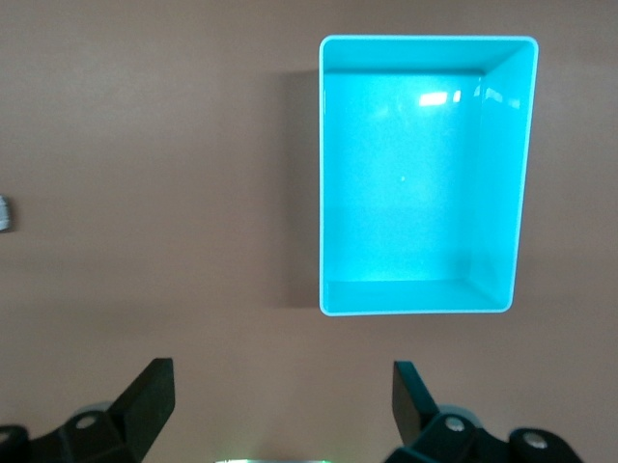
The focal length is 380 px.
- I want to know how far the surface at column 266, row 375 is from the camera. Use a full sentence.
- From the lens, the surface at column 266, row 375 is about 57.4 centimeters away.
- Please determine how far apart the surface at column 264, row 340 and the surface at column 468, row 131 are. Use a full sentence.
- Taking depth into account, the surface at column 264, row 340 and the surface at column 468, row 131 are 42.2 centimeters apart.
- Range to the surface at column 139, row 72? Use a full sentence.
- The scene depth at the surface at column 139, row 72 is 49.2 centimeters.
